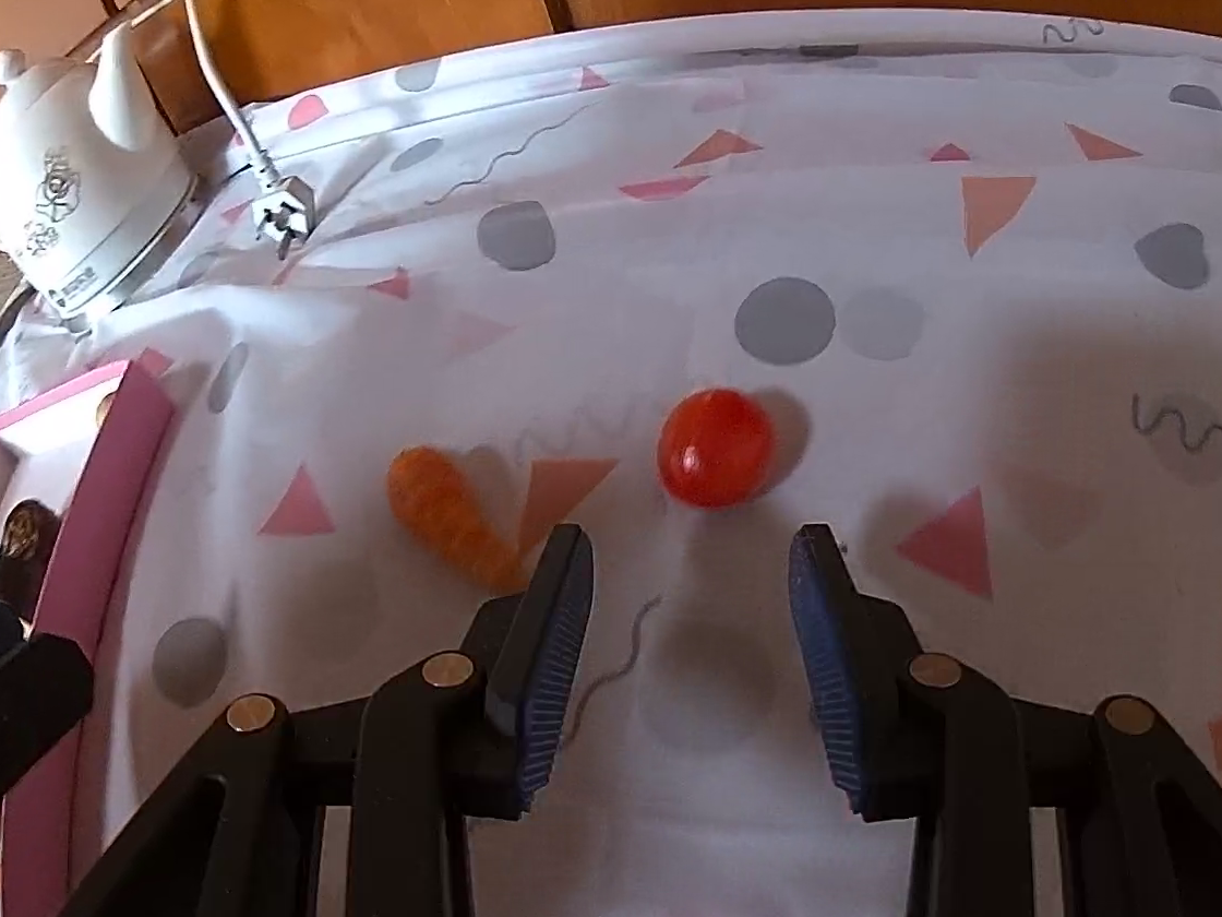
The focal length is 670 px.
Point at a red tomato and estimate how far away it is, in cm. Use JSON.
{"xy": [718, 440], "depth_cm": 15.7}
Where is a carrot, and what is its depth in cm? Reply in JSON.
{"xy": [433, 499], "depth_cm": 16.2}
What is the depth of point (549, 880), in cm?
10.9
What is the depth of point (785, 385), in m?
0.19
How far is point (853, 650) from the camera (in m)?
0.08
